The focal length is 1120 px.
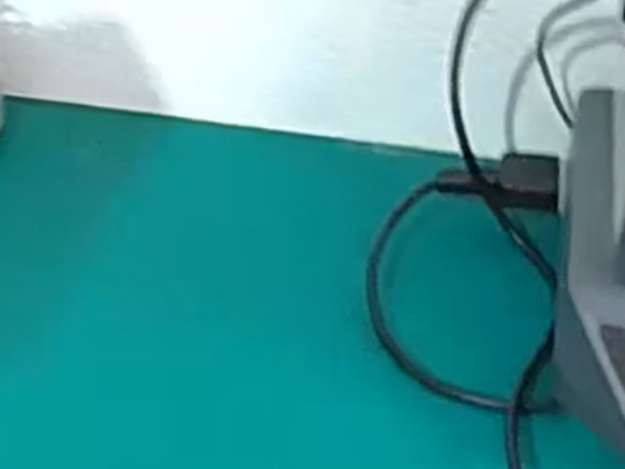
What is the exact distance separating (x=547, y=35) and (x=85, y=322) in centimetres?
30.0

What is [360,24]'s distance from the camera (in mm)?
689

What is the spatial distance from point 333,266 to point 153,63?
0.186 m

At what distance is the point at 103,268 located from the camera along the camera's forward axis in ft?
2.240

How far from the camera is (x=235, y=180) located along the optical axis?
2.368 ft

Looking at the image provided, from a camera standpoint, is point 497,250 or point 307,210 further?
point 307,210

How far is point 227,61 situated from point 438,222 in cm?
18.5

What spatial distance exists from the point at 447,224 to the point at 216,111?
191 mm

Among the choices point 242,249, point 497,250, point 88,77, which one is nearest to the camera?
point 497,250

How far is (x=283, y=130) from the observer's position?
0.731m

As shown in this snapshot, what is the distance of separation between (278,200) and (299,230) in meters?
0.029

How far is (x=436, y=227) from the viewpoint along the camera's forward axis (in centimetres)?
62.8

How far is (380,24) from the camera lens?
686 millimetres

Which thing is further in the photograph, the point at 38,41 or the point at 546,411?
the point at 38,41

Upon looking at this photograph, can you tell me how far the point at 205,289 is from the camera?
66.6cm

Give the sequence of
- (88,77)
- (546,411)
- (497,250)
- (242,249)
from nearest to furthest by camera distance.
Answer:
(546,411)
(497,250)
(242,249)
(88,77)

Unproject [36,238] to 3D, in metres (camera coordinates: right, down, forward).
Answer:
(-0.158, 0.004, 0.696)

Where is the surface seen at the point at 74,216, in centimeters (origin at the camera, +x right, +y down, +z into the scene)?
(-14.0, -1.0, 70.9)

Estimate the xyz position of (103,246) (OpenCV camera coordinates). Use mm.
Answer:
(-121, 8, 695)

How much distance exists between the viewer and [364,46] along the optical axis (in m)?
0.692

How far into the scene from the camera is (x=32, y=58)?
2.478 ft

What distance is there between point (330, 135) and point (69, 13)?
178 mm

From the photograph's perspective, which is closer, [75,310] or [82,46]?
[75,310]
